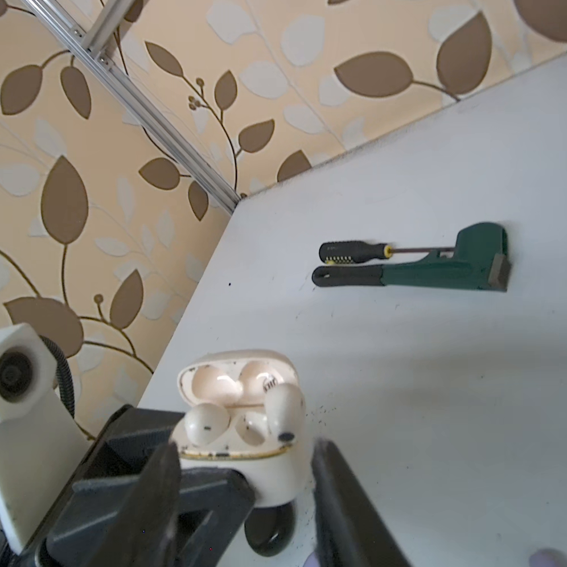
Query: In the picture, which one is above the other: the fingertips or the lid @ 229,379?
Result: In the picture, the lid @ 229,379 is above the fingertips.
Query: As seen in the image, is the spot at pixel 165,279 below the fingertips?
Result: No.
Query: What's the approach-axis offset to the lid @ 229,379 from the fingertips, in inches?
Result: About 2.4 inches.
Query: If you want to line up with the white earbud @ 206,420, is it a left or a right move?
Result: Confirmed: left.
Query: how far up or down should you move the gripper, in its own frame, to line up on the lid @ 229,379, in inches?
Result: The gripper should go 1.3 inches down.
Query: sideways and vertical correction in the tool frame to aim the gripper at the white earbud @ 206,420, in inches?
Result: Move 0.6 inches left and 1.4 inches down.
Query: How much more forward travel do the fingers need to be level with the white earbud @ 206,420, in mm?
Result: Around 43 millimetres forward.
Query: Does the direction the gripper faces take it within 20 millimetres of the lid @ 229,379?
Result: No
